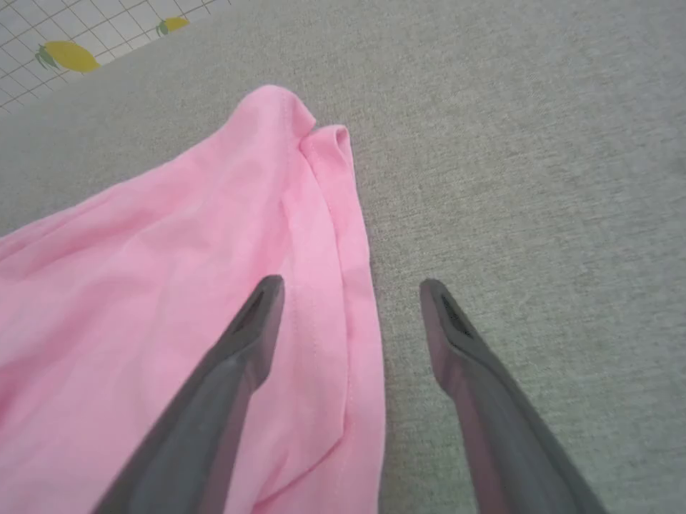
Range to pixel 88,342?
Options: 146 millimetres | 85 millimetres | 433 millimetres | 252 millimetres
146 millimetres
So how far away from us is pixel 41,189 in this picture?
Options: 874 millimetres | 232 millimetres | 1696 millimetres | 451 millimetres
232 millimetres
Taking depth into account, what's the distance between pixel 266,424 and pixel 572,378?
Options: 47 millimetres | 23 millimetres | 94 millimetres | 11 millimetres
94 millimetres
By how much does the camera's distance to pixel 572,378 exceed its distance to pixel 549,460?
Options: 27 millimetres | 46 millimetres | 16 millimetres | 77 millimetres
46 millimetres
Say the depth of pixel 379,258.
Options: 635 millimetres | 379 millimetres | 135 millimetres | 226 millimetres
135 millimetres
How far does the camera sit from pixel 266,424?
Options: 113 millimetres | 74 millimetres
113 millimetres
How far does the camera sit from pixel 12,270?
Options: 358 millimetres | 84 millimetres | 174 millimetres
174 millimetres
